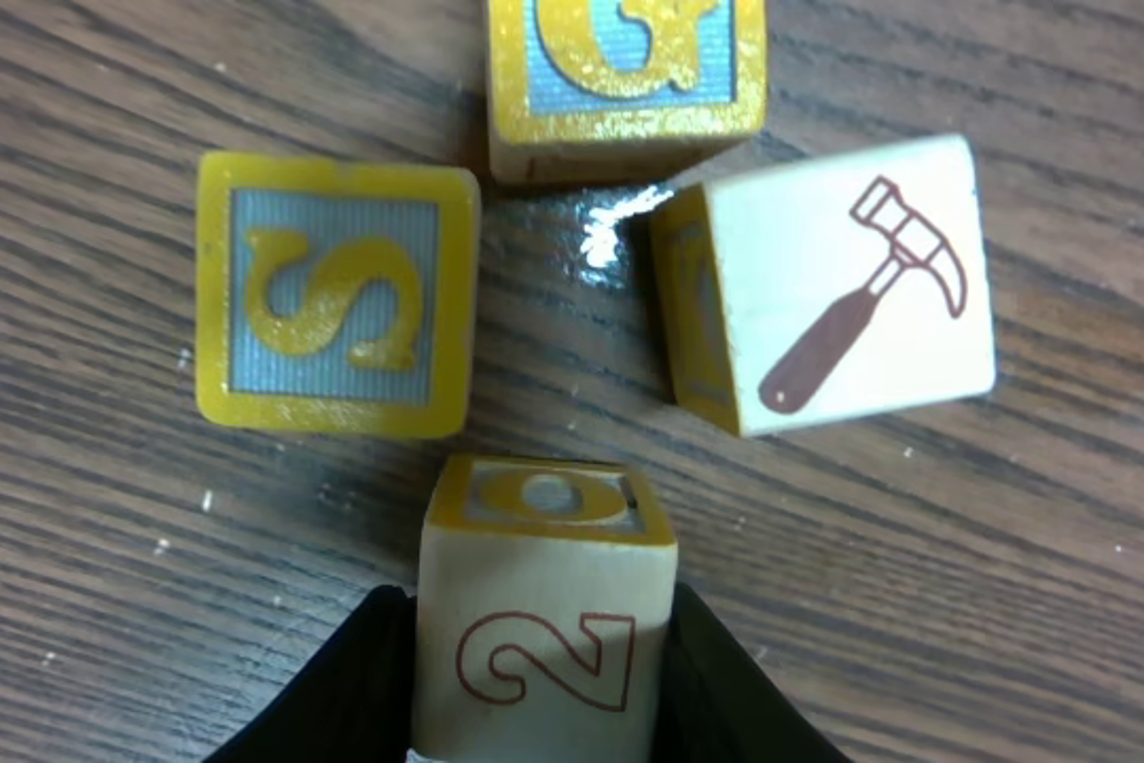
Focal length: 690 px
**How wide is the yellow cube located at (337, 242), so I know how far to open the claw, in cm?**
Somewhere near 3.0 cm.

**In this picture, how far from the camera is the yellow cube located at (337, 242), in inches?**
It's about 2.9 in away.

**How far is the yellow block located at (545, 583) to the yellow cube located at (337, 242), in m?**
0.045 m

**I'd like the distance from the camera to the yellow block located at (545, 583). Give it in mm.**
80 mm from the camera.

